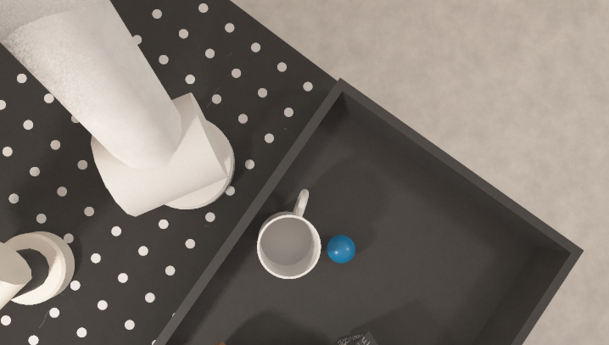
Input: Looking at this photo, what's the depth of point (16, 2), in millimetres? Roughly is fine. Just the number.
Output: 227
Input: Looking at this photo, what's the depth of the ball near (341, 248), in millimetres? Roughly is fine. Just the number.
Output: 588
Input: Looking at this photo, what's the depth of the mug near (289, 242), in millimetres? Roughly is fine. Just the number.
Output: 617
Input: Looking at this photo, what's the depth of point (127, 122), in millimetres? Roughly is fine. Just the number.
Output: 344
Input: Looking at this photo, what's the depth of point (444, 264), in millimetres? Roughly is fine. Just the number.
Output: 640
